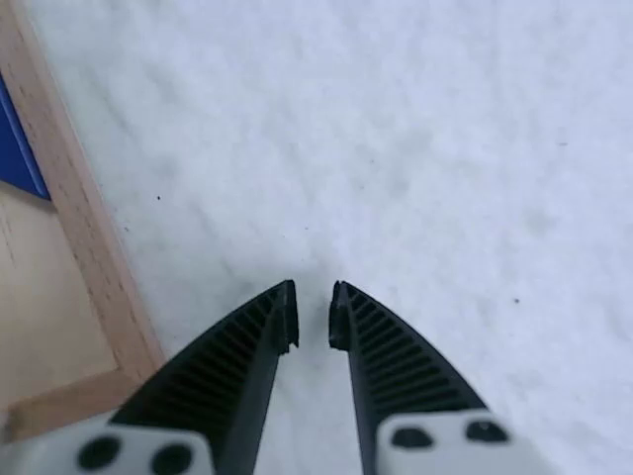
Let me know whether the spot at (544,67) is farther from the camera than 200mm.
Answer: no
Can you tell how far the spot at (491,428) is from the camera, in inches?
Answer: 3.0in
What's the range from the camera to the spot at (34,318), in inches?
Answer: 5.4in
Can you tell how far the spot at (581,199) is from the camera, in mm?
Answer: 134mm
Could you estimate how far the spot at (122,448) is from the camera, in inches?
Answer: 2.8in
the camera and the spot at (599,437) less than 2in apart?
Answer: no
